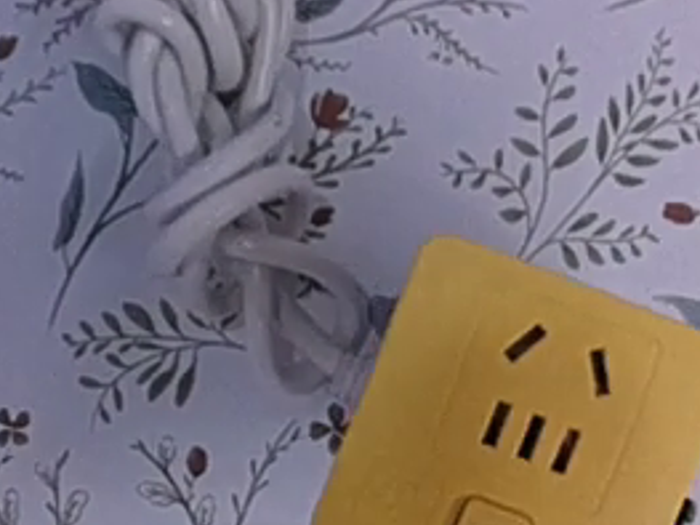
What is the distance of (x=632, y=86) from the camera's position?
25.0 centimetres

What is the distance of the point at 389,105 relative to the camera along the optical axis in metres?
0.253

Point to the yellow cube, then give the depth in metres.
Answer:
[530, 441], 0.148 metres

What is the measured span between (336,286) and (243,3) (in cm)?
7.2

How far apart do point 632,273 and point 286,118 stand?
4.04 inches

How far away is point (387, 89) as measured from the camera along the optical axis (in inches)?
9.99

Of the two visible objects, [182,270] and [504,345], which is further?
[182,270]

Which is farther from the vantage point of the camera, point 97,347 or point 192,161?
point 97,347

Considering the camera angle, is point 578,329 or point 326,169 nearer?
point 578,329

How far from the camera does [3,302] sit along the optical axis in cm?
25.1

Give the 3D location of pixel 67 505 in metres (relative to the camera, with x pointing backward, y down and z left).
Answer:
(-0.241, 0.069, 0.079)

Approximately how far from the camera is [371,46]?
0.256 meters

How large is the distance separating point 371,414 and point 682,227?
0.435ft

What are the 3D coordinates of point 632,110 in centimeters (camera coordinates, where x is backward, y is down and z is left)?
(-24.9, -4.3, -8.1)

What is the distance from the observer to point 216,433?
0.242 metres

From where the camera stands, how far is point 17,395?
0.247 meters

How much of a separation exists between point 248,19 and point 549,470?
12.9cm

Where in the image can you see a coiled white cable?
[203,142]

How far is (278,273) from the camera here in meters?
0.219
